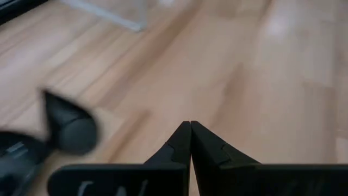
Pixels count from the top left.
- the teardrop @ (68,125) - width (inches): 2.4
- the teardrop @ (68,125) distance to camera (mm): 194
